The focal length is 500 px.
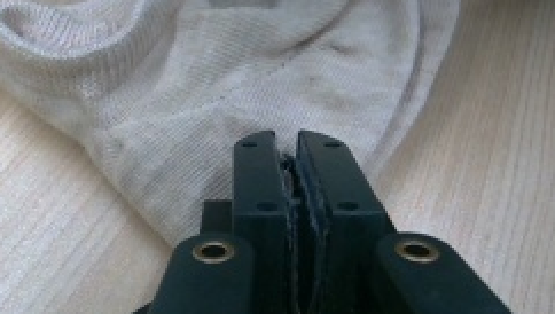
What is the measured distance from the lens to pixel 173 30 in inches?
4.29

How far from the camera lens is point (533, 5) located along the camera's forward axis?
0.17m

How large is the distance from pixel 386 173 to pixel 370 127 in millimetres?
16

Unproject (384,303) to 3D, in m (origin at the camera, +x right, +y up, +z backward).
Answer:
(0.014, -0.019, -0.065)

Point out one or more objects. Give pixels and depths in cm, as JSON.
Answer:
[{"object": "sock", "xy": [246, 46], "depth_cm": 11.0}]

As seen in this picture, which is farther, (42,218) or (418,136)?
(418,136)

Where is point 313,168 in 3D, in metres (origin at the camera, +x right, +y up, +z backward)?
(0.006, -0.002, -0.087)

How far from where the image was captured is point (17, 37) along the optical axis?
0.329 ft

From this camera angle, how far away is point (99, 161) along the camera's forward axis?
0.11 meters

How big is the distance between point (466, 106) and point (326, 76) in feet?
0.17

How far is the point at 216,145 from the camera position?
101 millimetres

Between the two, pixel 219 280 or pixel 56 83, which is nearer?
pixel 219 280

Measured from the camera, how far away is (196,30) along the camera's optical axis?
0.357 feet

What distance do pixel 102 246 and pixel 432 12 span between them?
0.11 metres

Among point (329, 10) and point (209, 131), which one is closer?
point (209, 131)

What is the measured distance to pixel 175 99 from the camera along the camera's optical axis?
4.18 inches

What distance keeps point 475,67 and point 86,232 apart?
0.391ft

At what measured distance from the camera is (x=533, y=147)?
0.457ft
